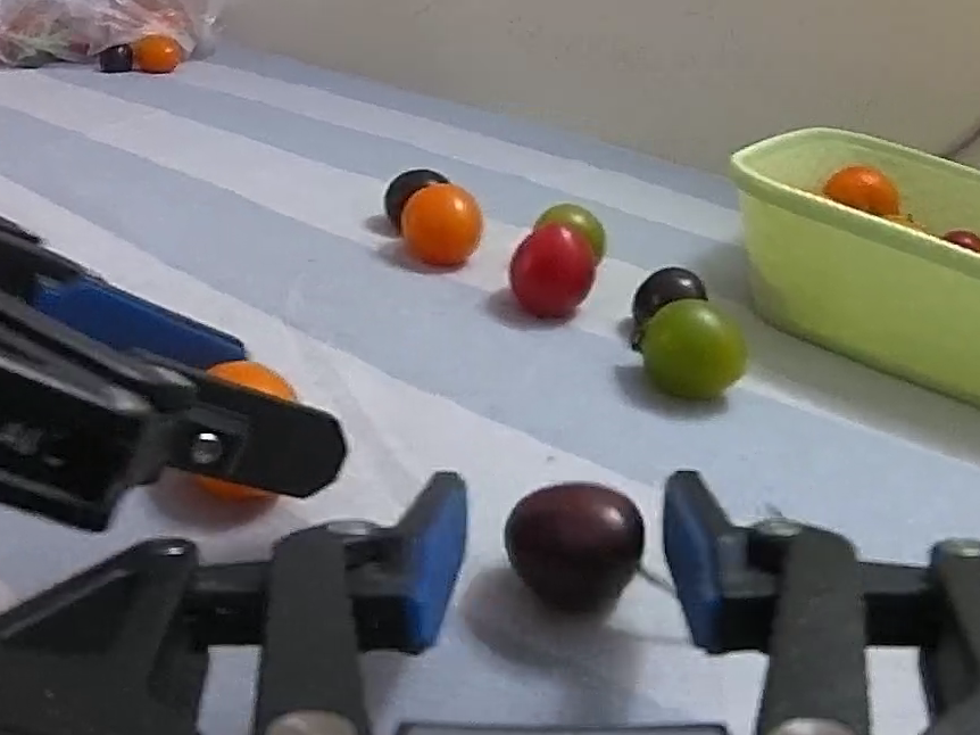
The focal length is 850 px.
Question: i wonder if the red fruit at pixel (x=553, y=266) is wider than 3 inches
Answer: no

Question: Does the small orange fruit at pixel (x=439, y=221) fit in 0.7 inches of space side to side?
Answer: no

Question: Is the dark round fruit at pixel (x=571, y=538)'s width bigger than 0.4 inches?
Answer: yes

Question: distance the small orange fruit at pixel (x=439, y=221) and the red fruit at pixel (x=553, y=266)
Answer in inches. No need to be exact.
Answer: approx. 2 inches

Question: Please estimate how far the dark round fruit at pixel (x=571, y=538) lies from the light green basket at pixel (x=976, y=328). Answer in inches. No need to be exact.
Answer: approx. 7 inches

